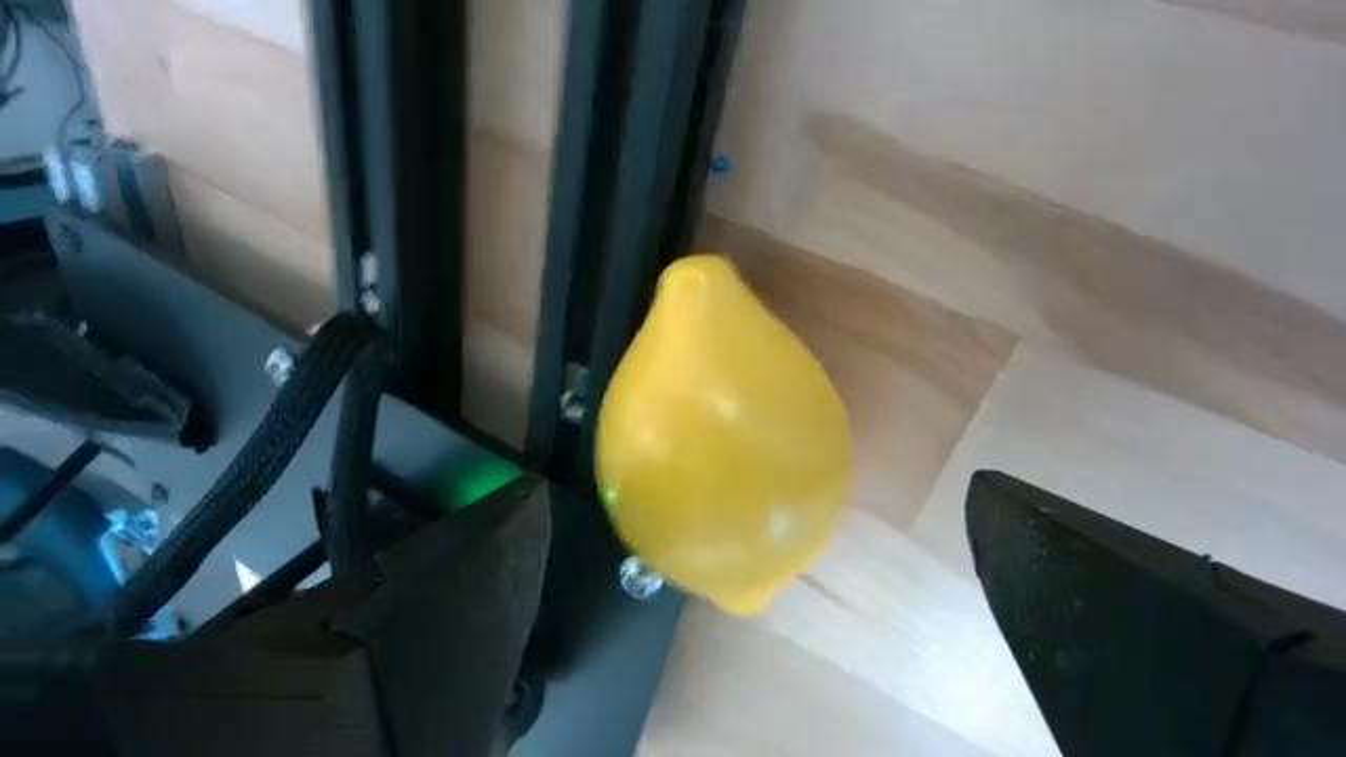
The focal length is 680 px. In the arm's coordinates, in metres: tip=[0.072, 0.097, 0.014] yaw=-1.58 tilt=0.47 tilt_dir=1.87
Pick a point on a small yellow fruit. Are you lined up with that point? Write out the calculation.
Small yellow fruit: pixel (726, 430)
Spot straight below the gripper: (744, 499)
Error right in the picture ≈ -0.004 m
Error up in the picture ≈ 0.011 m
Picture right, in the arm's axes = (cos(yaw), sin(yaw)) = (cos(-1.58), sin(-1.58)) = (-0.009, -1.000)
Picture up, in the arm's axes = (-sin(yaw), cos(yaw)) = (1.000, -0.009)
Move = error right * picture right + error up * picture up = -0.004 * (-0.009, -1.000) + 0.011 * (1.000, -0.009) = (0.011, 0.004) m
Target = tip + move = (0.072, 0.097) + (0.011, 0.004) = (0.083, 0.101) m
Distance to move = sqrt(0.011^2 + 0.004^2) = 0.012 m
Lined up (within 0.02 m)? 0.012 < 0.02, so yes
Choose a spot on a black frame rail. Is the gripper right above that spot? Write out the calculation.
Black frame rail: pixel (610, 192)
Spot straight below the gripper: (744, 499)
Error right in the picture ≈ -0.033 m
Error up in the picture ≈ 0.043 m
Picture right, in the arm's axes = (cos(yaw), sin(yaw)) = (cos(-1.58), sin(-1.58)) = (-0.009, -1.000)
Picture up, in the arm's axes = (-sin(yaw), cos(yaw)) = (1.000, -0.009)
Move = error right * picture right + error up * picture up = -0.033 * (-0.009, -1.000) + 0.043 * (1.000, -0.009) = (0.043, 0.033) m
Target = tip + move = (0.072, 0.097) + (0.043, 0.033) = (0.115, 0.130) m
Distance to move = sqrt(0.043^2 + 0.033^2) = 0.054 m
Lined up (within 0.02 m)? 0.054 >= 0.02, so no
